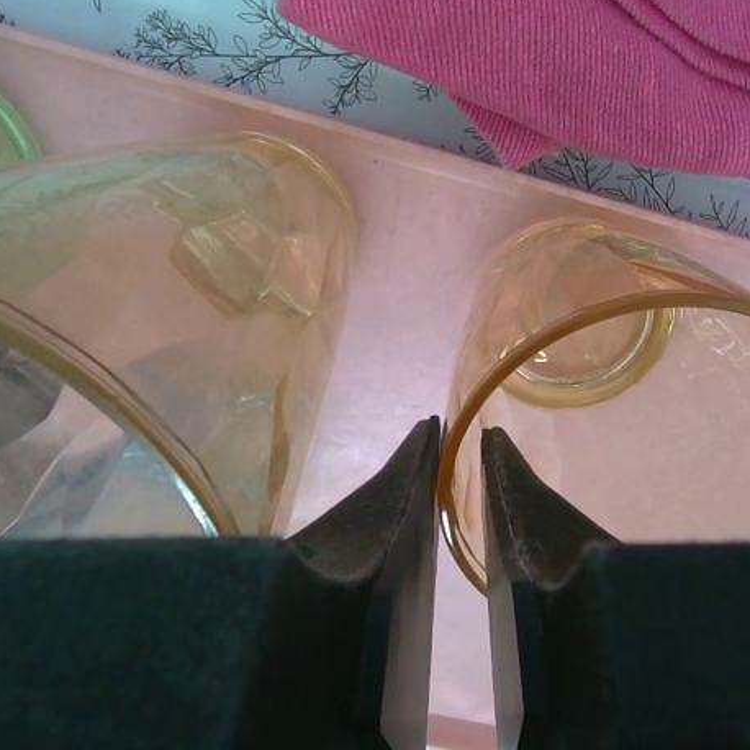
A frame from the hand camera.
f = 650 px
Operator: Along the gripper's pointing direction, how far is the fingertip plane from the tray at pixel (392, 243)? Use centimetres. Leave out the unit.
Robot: 7.3
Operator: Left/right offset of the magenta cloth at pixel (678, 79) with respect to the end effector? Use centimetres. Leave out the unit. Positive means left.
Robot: -4.9
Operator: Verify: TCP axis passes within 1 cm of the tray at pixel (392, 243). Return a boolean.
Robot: false
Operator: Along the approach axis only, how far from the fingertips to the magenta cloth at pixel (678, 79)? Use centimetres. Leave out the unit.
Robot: 6.0
